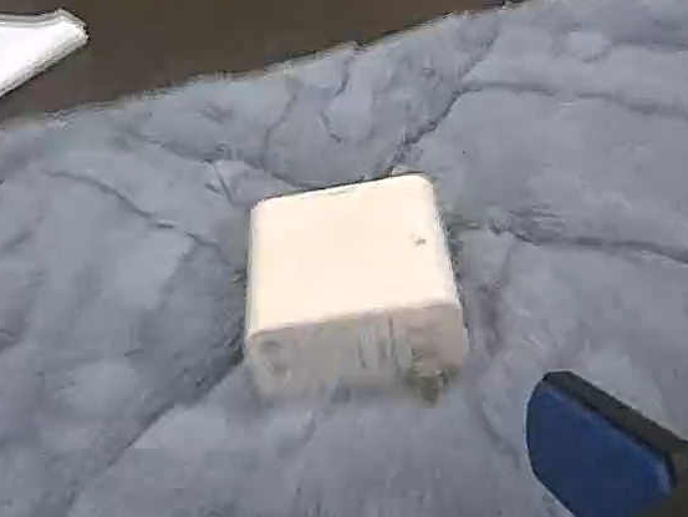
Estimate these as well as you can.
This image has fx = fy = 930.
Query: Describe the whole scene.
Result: A white block-like charger rests in the middle of a wrinkled, soft grey-blue fabric. A blue and black gripper tip reaches in at the lower right. A dark brown surface and part of a white object are visible at the upper left.
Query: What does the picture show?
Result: A white, boxy plug charger sits on a soft grey-blue fabric.
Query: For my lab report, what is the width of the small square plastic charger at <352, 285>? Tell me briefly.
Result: 0.050 m or so.
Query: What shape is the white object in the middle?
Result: Boxy with rounded corners
